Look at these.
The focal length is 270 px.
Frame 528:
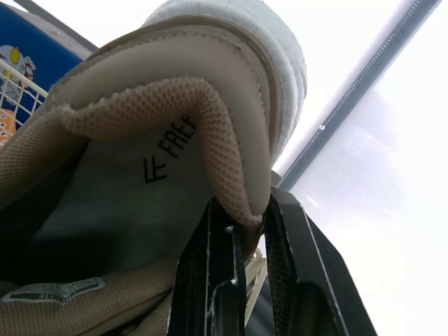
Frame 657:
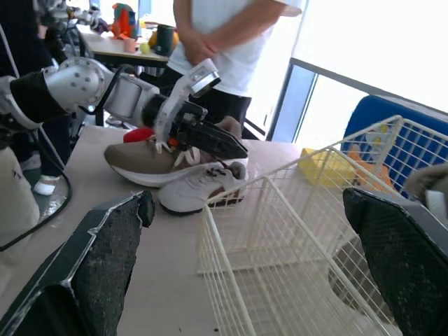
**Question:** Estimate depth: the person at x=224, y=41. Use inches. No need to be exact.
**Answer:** The person at x=224, y=41 sits about 34 in away.

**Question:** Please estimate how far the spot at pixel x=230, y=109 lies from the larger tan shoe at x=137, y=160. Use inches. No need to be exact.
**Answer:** 21 in

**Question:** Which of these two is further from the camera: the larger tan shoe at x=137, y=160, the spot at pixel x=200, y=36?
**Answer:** The spot at pixel x=200, y=36 is further.

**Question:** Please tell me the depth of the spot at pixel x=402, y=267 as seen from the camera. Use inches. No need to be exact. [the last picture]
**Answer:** Around 3 in.

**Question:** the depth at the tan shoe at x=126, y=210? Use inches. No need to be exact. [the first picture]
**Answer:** Estimated at 4 in.

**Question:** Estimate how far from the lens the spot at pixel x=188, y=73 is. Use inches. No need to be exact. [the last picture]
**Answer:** The camera is 14 in from the spot at pixel x=188, y=73.

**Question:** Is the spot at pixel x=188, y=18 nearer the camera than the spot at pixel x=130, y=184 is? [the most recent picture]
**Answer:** nope

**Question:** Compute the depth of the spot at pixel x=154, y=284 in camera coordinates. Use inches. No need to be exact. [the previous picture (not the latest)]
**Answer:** Around 4 in.

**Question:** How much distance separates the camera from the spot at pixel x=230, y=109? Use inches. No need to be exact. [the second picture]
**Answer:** Estimated at 37 in.

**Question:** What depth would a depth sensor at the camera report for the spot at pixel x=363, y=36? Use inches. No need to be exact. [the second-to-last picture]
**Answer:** I'd estimate 23 in.

